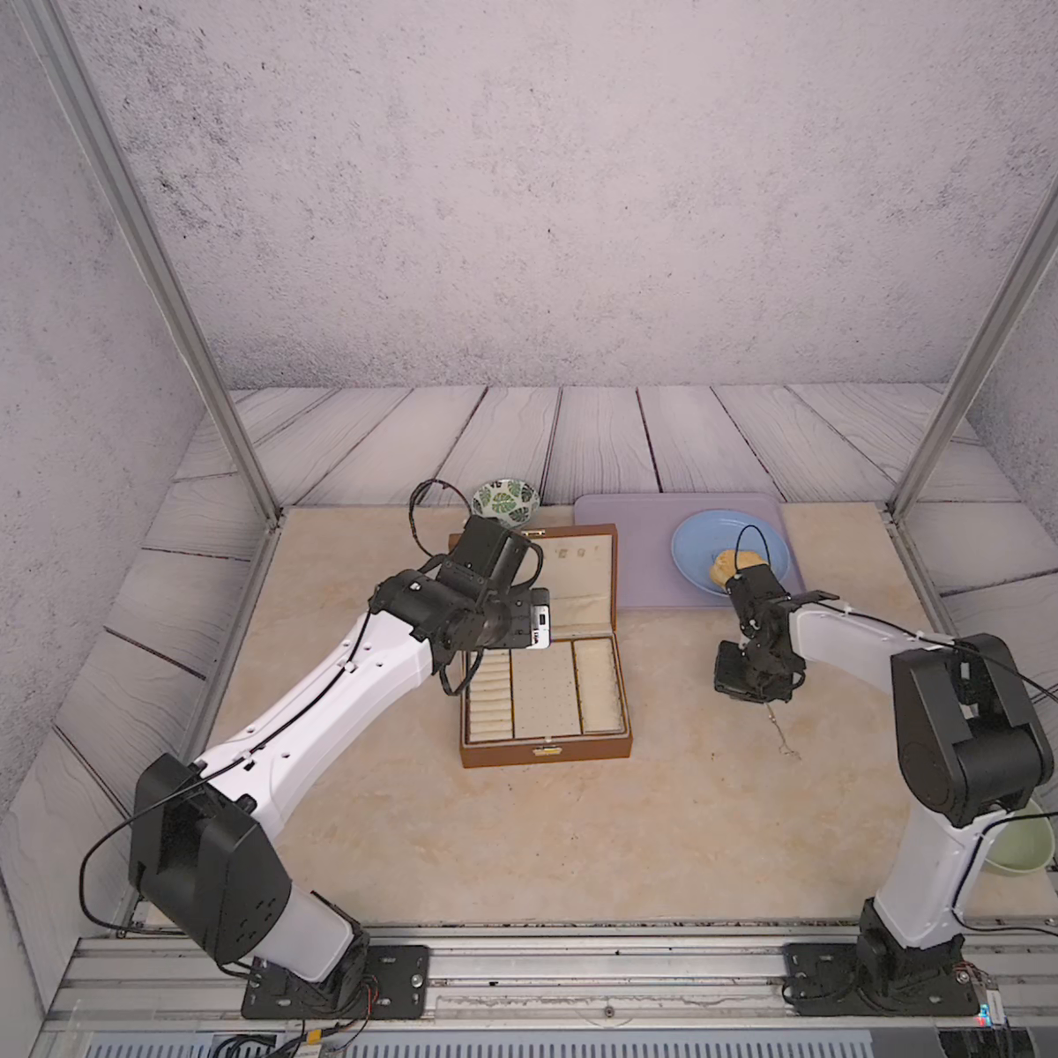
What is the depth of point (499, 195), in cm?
86.4
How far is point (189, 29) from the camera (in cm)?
73.3
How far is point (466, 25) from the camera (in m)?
0.73
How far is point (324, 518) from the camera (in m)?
1.25
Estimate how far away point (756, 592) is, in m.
0.82
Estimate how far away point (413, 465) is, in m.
1.21
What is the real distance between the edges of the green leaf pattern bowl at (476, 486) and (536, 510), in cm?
11.7
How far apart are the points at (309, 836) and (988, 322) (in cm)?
119.1
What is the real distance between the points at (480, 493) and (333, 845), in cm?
61.8
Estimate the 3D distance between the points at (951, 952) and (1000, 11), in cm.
98.5
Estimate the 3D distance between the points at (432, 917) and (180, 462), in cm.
72.8
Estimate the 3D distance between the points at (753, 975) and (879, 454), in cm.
86.0
